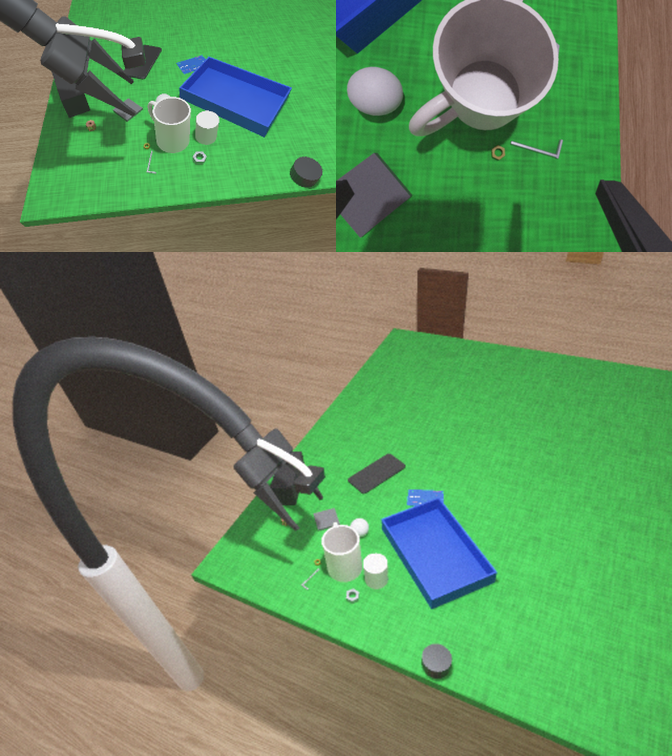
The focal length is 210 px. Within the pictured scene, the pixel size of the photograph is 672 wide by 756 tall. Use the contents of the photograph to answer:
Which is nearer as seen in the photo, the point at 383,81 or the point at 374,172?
the point at 383,81

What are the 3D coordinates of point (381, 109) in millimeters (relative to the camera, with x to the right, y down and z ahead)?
(-104, -14, 181)

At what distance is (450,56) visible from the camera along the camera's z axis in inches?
6.61

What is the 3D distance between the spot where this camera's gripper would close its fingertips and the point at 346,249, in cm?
19.2

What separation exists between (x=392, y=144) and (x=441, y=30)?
13.2cm

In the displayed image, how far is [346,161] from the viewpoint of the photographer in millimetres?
200

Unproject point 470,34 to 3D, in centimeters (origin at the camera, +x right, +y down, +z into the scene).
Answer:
(-2.6, -7.1, 16.6)

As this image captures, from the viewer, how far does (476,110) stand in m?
0.124

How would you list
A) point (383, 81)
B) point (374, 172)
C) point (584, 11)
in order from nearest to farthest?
point (383, 81)
point (374, 172)
point (584, 11)

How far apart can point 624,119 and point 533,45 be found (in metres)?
0.991

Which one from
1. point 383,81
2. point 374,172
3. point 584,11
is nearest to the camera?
point 383,81

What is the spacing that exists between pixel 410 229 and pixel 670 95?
4.133 ft

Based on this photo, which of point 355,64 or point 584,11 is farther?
point 584,11

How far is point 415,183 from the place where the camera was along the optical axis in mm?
208

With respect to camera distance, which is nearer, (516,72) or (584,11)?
(516,72)

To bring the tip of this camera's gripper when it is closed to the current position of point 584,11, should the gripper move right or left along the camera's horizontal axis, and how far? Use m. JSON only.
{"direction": "right", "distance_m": 0.109}

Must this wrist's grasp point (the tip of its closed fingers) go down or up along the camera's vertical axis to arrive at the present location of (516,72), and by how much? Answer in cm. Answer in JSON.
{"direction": "up", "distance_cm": 7.9}

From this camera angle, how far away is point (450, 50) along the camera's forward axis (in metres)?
0.160

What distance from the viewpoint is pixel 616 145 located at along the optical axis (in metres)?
0.246

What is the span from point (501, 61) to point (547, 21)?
82 mm

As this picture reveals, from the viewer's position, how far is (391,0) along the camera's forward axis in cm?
19.6

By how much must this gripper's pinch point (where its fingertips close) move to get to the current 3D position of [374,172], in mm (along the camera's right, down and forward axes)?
(-108, 19, 113)

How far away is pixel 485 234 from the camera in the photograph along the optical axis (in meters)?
0.213

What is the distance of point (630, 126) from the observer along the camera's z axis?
0.992 meters

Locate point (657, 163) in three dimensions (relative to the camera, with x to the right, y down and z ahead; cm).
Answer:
(71.8, 17.8, 99.4)

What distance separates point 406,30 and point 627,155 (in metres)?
1.033

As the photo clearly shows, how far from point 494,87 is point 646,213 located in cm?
18.1
